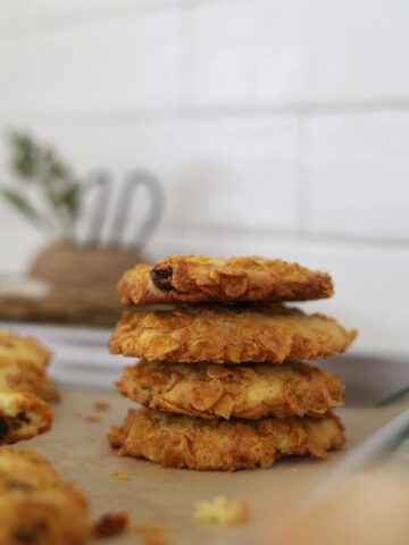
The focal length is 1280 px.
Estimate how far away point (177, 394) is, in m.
0.398
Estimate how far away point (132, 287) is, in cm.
40.7
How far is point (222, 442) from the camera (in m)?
0.399
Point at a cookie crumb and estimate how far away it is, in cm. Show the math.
Location: (222, 511)
Edge pixels: (195, 509), (248, 512)
Apparent size = sqrt((248 - 195)**2 + (512 - 509)**2) = 53 px
Physical size ~ 1.4 cm
Distance from the camera = focal length * physical size / apparent size = 1280 * 1.4 / 53 = 33.8 cm
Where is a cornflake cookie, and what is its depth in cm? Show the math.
Location: (230, 334)
Edge pixels: (114, 334), (355, 334)
Apparent size = 355 - 114 = 241 px
Physical size ~ 7.5 cm
Distance from the camera = focal length * physical size / apparent size = 1280 * 7.5 / 241 = 39.8 cm
